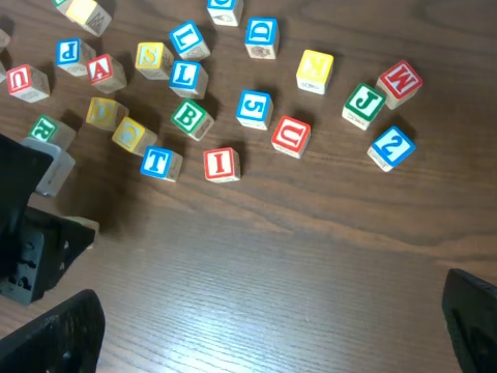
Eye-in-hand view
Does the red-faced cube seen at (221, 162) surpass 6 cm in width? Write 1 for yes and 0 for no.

0

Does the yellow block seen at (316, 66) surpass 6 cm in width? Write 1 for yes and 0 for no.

0

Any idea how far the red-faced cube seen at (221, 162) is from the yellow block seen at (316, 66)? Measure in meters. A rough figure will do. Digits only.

0.13

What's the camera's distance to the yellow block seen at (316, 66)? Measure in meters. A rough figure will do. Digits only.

0.33

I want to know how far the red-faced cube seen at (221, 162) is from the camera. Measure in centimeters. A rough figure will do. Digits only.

34

